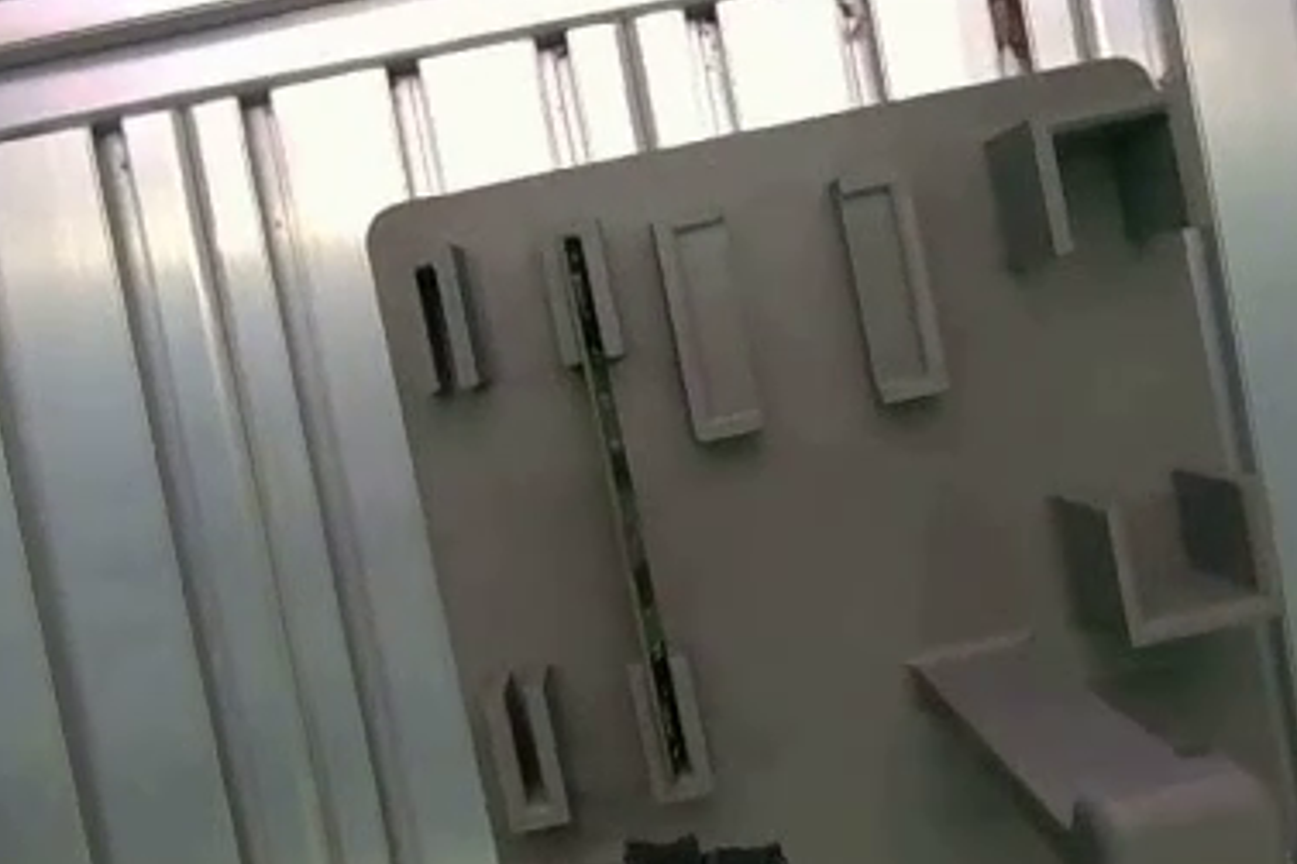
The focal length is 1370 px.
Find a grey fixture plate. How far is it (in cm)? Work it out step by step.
Pixel: (903, 569)
Endpoints: (455, 649), (1258, 490)
Apparent size = √((1258 − 455)² + (649 − 490)²) = 819 px
Physical size ≈ 20.0 cm
Distance from the camera = focal length × physical size ÷ apparent size = 1370 × 20.0 ÷ 819 = 33.5 cm
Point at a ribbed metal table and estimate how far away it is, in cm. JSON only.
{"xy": [146, 672], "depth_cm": 36.2}
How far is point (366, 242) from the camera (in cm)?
35.9
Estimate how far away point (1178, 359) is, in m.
0.351
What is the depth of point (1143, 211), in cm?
33.9
